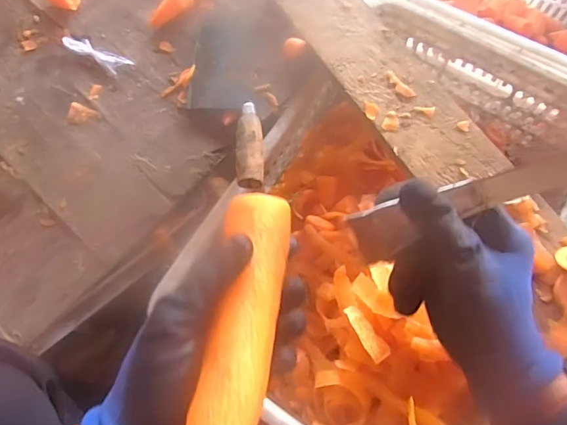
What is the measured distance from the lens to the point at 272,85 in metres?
0.58

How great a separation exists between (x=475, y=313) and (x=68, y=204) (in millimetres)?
434

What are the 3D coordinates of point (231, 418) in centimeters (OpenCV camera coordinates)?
(-2.7, 10.8, 26.5)

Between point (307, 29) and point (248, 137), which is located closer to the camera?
point (248, 137)

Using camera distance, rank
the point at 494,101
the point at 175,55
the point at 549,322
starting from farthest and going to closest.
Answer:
the point at 494,101 > the point at 175,55 > the point at 549,322

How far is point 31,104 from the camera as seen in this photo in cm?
56.7

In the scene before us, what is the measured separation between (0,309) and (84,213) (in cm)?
12.6

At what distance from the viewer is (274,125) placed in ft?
1.88

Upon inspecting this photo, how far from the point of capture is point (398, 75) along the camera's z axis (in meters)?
0.57

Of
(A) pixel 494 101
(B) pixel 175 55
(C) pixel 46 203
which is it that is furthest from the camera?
(A) pixel 494 101

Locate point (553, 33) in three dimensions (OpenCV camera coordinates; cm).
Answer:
(50.2, -33.6, 86.9)

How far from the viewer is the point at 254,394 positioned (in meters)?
0.28

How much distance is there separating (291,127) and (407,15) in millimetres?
224

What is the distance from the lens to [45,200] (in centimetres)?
53.7

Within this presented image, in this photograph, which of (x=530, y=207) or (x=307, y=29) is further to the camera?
(x=307, y=29)

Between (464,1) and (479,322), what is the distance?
764 mm

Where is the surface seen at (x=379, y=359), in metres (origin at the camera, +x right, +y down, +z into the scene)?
(0.094, 0.142, 0.489)

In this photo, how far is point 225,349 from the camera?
11.05 inches

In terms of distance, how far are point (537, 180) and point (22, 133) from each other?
2.337ft

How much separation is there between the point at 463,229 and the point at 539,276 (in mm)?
250

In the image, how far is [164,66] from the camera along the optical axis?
58.5cm

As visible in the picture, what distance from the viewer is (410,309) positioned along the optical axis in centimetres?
34.0
